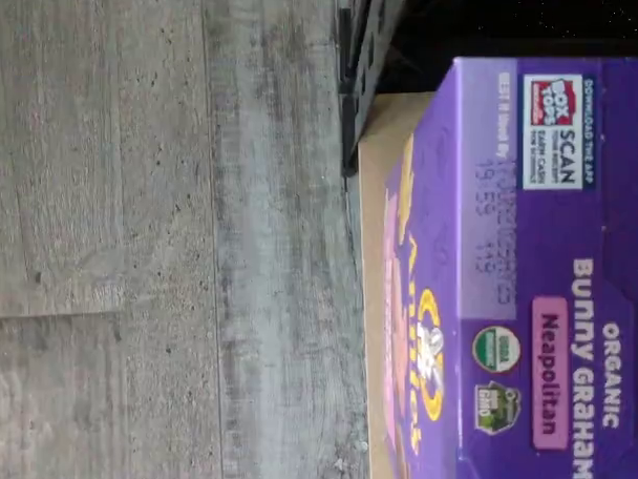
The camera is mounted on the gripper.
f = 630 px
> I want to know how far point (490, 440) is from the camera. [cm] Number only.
13.3
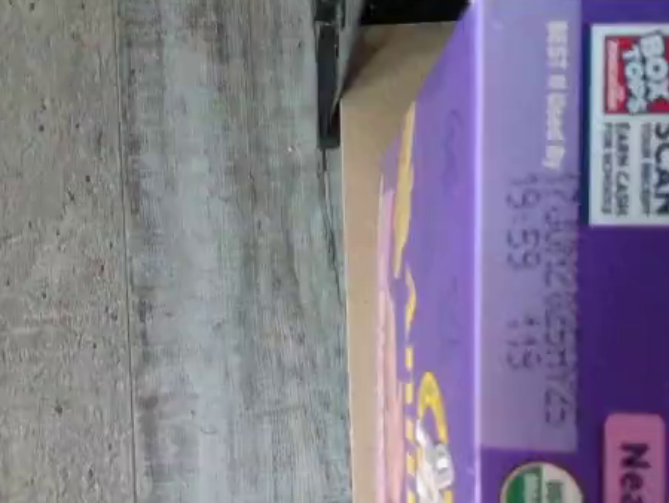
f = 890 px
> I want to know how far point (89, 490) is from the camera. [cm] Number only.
37.5
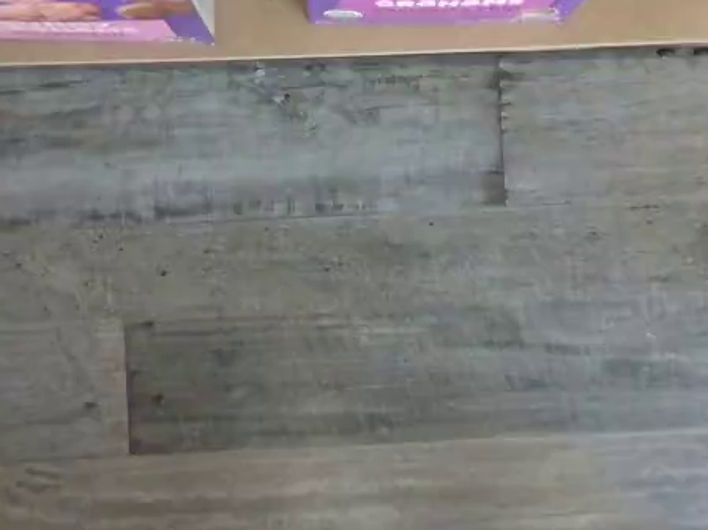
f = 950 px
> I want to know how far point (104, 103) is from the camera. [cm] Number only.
58.4
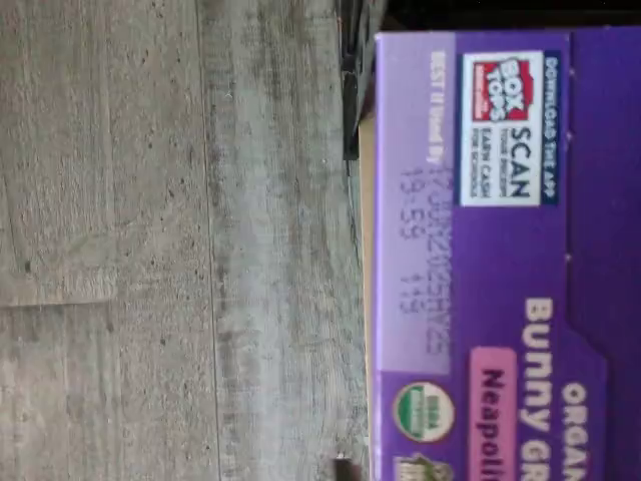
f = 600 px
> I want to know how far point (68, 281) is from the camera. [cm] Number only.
36.8
